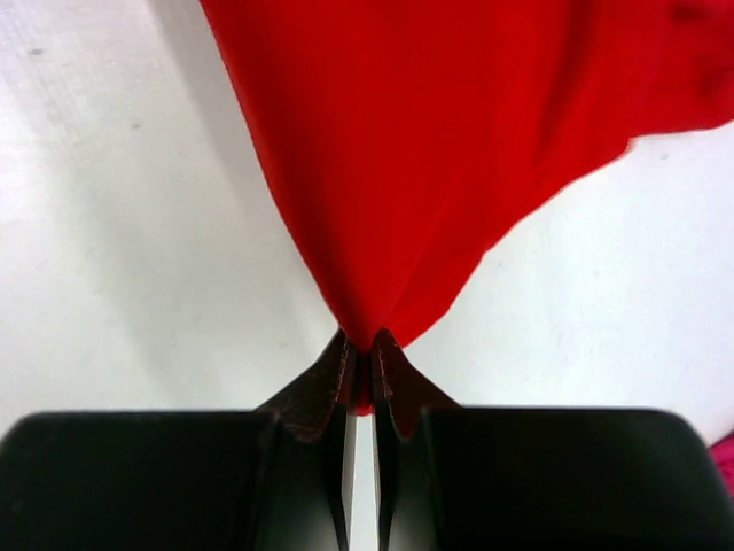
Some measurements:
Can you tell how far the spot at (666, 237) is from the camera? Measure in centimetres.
31.8 centimetres
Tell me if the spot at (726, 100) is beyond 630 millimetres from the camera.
no
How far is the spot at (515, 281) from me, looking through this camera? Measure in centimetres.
29.0 centimetres
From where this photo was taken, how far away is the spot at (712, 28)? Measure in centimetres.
24.2 centimetres
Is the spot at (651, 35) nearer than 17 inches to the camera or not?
yes
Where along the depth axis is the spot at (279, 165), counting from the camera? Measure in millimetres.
198 millimetres
